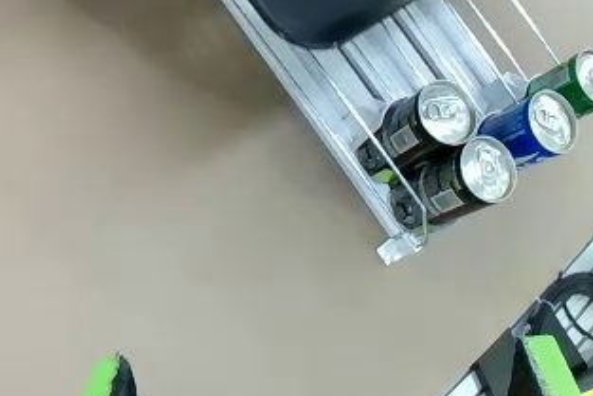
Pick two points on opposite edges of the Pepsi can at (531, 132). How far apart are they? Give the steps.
Physical size ≈ 5.0 cm
Edge pixels: (516, 102), (545, 158)
Size in the image = √((545 − 516)² + (158 − 102)²) = 63 px
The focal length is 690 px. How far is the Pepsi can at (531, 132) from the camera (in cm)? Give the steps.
Depth = focal length × physical size / size in the image = 690 × 5.0 / 63 = 54.8 cm
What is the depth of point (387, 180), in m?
0.58
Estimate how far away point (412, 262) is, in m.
0.60
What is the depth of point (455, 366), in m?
0.59
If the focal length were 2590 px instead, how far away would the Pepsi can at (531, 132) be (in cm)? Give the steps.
Depth = focal length × physical size / size in the image = 2590 × 5.0 / 63 = 205.6 cm
